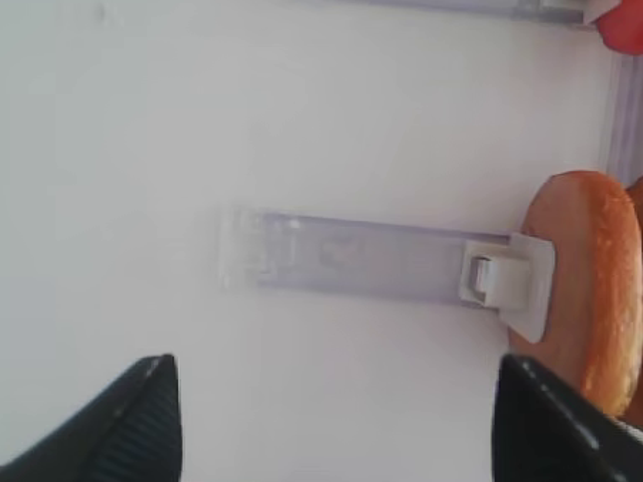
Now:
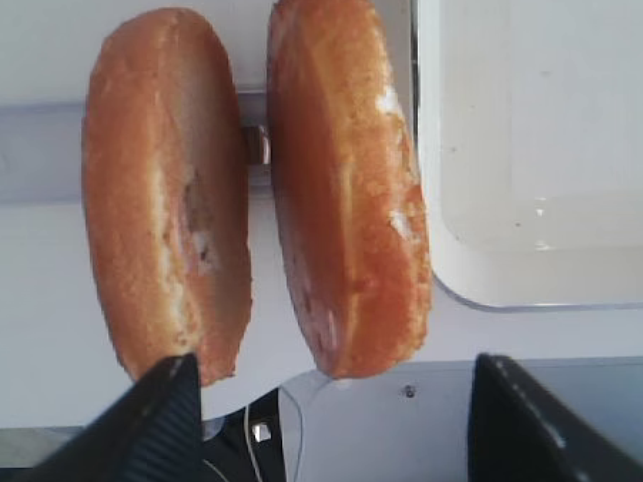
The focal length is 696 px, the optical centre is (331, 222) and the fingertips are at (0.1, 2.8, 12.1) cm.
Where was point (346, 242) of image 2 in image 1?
out of view
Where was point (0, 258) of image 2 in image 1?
[337, 337]
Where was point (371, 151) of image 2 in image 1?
out of view
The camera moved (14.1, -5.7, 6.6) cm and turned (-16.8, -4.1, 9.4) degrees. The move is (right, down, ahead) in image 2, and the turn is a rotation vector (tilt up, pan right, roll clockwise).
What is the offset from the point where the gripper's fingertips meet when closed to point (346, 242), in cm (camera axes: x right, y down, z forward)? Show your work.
In image 1: out of view, so can't triangulate
Estimated depth ≈ 13.7 cm
Right of the camera = (x − centre x) × depth ÷ focal length = (346 − 331) × 13.7 ÷ 696 = 0.3 cm
Down from the camera = (y − centre y) × depth ÷ focal length = (242 − 222) × 13.7 ÷ 696 = 0.4 cm
Offset = (right, down, depth) − fingertips = (0.3, 0.4, 13.7) − (0.1, 2.8, 12.1) = (0.2, -2.4, 1.6) cm
Would closing now pinch that exact spot? no
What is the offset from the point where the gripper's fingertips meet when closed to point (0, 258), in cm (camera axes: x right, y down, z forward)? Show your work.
In image 1: (337, 337)
Lens distortion: small
Corrected for the turn = (337, 337) rotated by (16.8, 4.1, -9.4) degrees = (389, 126)
Parallax in x = 389 − 0 = 389 px
Pixels from centre = 389 − 331 = 58 px
Depth = (focal length × move right − pixels from centre × move ahead) ÷ parallax = (696 × 14.1 − 58 × 6.6) ÷ 389 = (9813.6 − 382.8) ÷ 389 = 9430.8 ÷ 389 = 24.2 cm
Right of the camera = (x − centre x) × depth ÷ focal length = (0 − 331) × 24.2 ÷ 696 = -11.5 cm
Down from the camera = (y − centre y) × depth ÷ focal length = (258 − 222) × 24.2 ÷ 696 = 1.3 cm
Offset = (right, down, depth) − fingertips = (-11.5, 1.3, 24.2) − (0.1, 2.8, 12.1) = (-11.6, -1.5, 12.1) cm
Would closing now pinch that exact spot? no
